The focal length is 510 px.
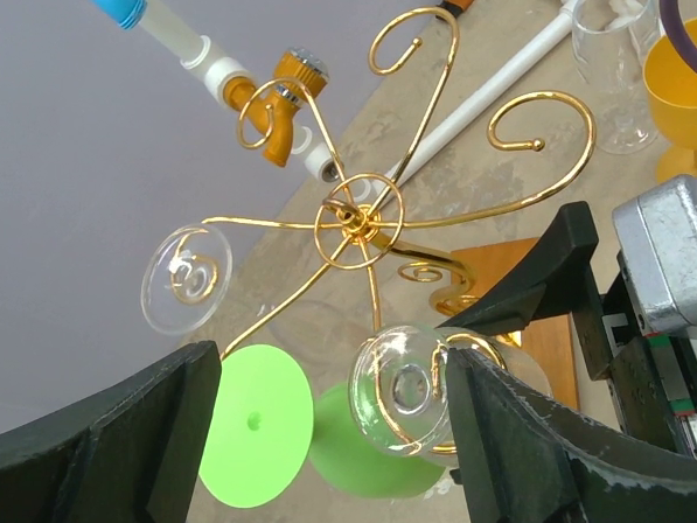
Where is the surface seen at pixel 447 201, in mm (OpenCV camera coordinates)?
(125, -75, 629)

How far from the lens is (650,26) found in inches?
15.90

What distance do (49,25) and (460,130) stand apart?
0.470m

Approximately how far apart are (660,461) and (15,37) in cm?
61.0

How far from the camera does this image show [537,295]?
0.244 m

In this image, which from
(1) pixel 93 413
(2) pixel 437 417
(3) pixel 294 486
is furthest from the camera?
(3) pixel 294 486

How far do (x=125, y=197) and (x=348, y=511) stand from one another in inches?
18.05

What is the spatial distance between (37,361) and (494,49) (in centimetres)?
74.0

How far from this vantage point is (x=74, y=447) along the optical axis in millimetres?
72

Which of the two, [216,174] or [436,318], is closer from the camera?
[436,318]

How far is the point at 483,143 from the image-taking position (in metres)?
0.632

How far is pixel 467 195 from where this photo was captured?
24.29 inches

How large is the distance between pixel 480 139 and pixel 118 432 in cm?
61.9

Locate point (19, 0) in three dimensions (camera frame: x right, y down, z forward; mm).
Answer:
(-312, -247, 475)

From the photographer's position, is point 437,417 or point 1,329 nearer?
point 437,417

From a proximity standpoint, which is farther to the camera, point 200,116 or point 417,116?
point 417,116

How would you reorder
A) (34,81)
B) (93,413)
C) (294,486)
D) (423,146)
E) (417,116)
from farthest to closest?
(417,116)
(423,146)
(294,486)
(34,81)
(93,413)

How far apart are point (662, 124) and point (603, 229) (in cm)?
14.3

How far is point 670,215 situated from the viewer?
0.463ft

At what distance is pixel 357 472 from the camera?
29.3 centimetres

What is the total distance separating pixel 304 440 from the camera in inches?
9.03

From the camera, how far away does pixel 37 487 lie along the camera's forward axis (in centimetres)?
6.2

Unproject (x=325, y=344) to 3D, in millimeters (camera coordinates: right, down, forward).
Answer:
(-30, 107, 646)
